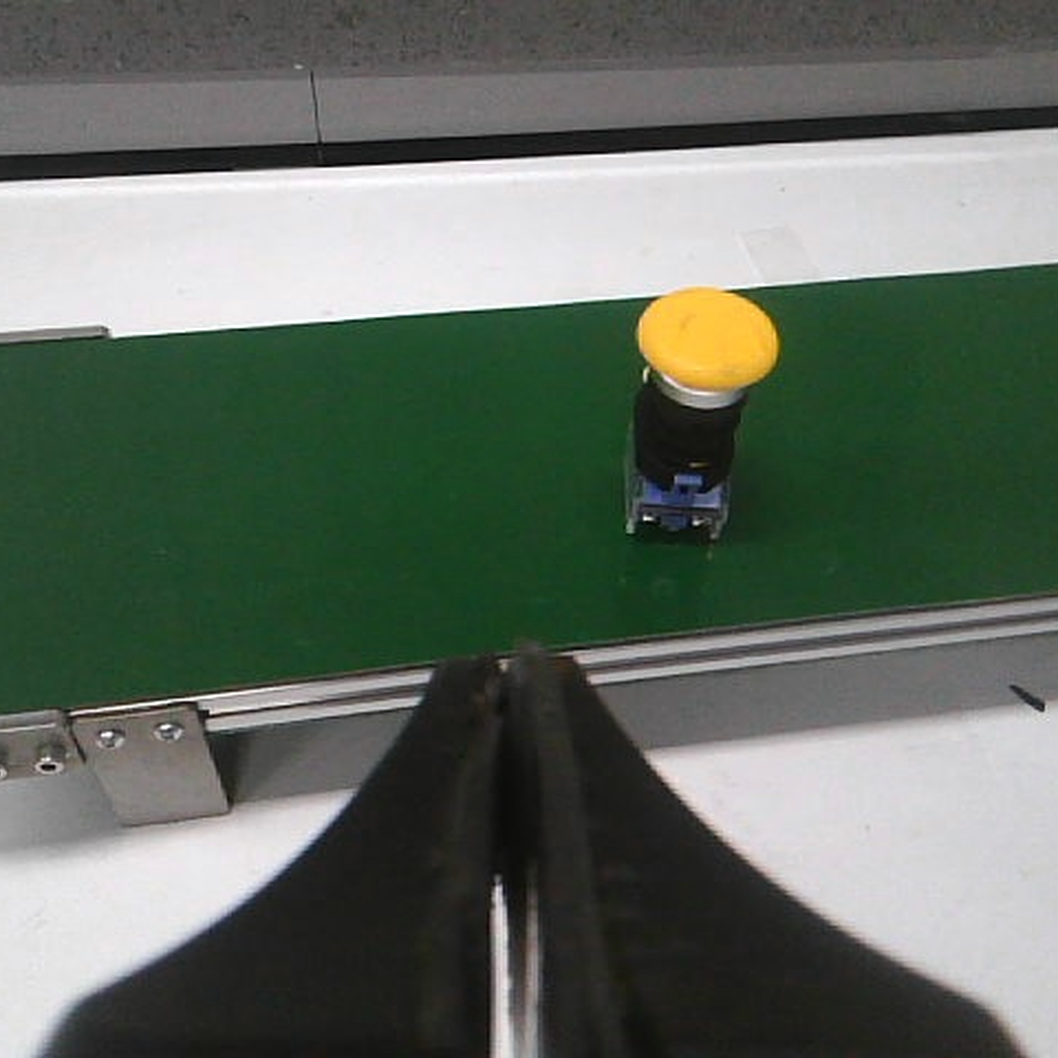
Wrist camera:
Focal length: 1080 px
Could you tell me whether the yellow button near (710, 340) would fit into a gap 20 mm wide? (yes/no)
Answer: no
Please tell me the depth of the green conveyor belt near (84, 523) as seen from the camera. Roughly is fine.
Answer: Depth: 34 cm.
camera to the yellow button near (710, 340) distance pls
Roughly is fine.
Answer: It's 28 cm away.
